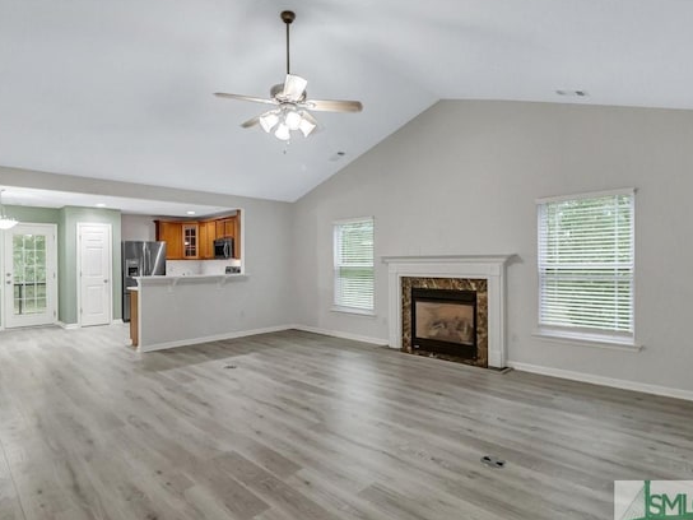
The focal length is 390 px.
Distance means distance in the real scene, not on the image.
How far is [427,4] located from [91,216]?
7.86m

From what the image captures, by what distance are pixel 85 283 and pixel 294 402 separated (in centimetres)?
652

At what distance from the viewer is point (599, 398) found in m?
3.82

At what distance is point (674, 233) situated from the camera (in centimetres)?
382

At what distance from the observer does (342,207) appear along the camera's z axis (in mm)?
6852

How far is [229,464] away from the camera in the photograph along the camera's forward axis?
2.60 metres

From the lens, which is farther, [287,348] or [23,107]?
[287,348]

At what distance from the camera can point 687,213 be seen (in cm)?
376

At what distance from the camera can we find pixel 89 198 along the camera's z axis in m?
6.28

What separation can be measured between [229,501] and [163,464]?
27.3 inches

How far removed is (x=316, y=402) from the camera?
3.75 meters

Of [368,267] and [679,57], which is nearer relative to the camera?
[679,57]

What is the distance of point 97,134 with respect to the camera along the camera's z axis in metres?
4.45

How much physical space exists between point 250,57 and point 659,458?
15.4 feet

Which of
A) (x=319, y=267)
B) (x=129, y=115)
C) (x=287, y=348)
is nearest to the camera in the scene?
(x=129, y=115)

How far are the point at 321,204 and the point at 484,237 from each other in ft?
10.4

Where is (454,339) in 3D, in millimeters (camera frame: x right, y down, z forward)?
(1458, 1084, 5328)

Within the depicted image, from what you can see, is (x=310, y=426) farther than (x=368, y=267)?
No

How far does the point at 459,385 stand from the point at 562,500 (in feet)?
6.69

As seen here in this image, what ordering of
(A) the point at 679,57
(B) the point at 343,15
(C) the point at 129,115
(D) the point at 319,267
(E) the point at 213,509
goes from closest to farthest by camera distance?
(E) the point at 213,509 < (A) the point at 679,57 < (B) the point at 343,15 < (C) the point at 129,115 < (D) the point at 319,267

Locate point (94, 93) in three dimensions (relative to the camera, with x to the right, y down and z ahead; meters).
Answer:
(-2.49, -1.65, 3.82)

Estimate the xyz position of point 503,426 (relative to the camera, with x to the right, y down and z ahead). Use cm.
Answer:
(128, 135, 319)

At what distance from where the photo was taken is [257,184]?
668 centimetres
